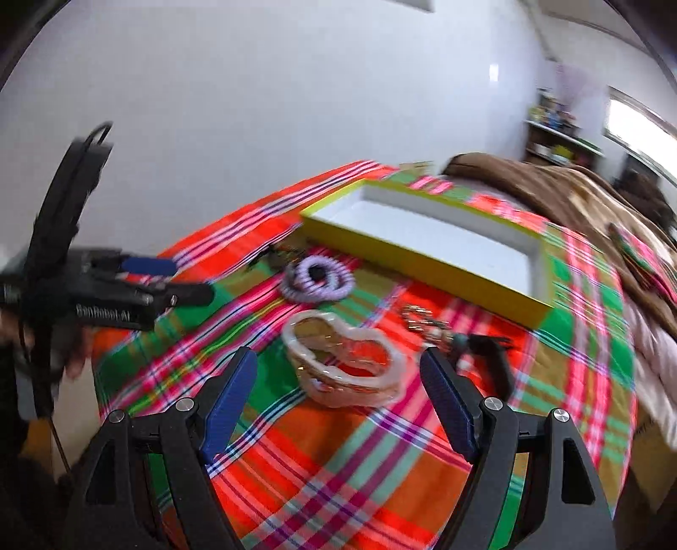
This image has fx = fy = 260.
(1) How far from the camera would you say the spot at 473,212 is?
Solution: It's about 30.7 centimetres away.
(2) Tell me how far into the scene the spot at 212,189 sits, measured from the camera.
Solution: Approximately 84.3 centimetres.
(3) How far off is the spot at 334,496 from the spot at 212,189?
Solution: Approximately 98.3 centimetres.
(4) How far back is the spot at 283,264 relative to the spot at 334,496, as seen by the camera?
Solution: The spot at 283,264 is farther by 15.4 centimetres.
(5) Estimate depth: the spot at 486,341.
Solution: Depth: 17.1 centimetres.
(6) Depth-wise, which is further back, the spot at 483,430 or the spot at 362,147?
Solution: The spot at 362,147 is further.
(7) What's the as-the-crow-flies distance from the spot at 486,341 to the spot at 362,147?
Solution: About 108.3 centimetres apart.
